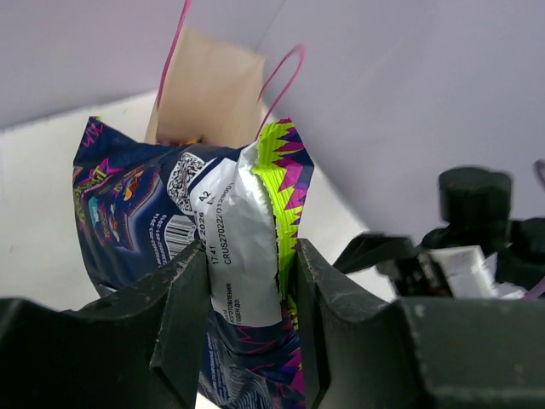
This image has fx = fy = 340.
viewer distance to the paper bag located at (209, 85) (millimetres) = 467
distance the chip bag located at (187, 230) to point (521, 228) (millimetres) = 386
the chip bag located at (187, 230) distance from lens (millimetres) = 150
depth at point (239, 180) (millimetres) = 124
